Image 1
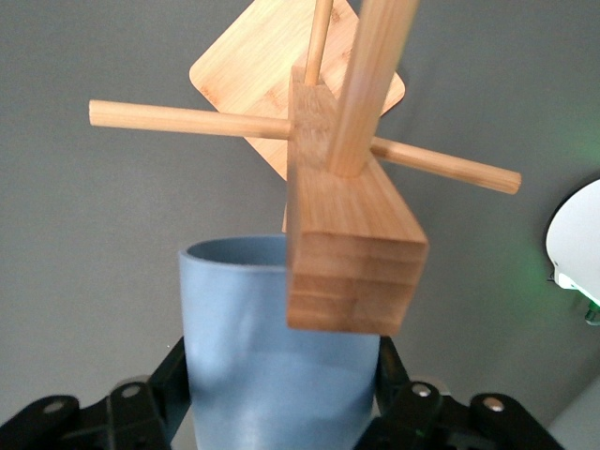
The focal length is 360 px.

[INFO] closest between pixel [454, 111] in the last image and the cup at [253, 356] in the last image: the cup at [253, 356] in the last image
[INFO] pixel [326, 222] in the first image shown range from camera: 7.2 centimetres
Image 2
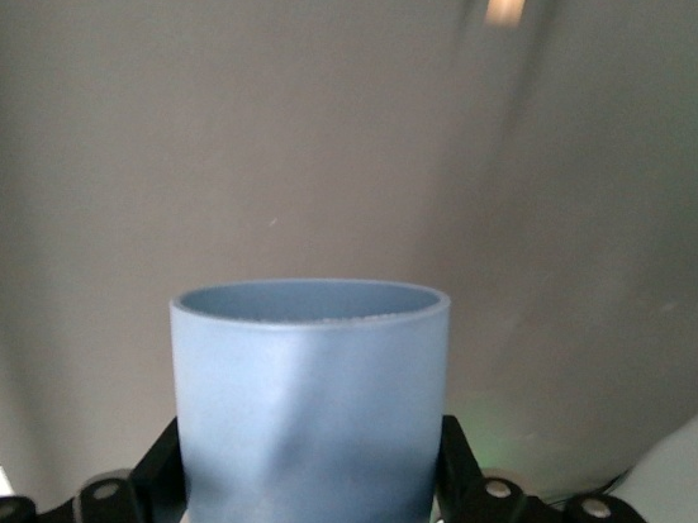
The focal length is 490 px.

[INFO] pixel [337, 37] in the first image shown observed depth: 35.2 centimetres
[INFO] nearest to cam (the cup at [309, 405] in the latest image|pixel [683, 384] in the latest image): the cup at [309, 405] in the latest image
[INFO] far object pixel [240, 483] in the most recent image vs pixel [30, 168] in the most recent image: pixel [30, 168] in the most recent image
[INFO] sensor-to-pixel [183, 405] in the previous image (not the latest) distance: 13.6 centimetres
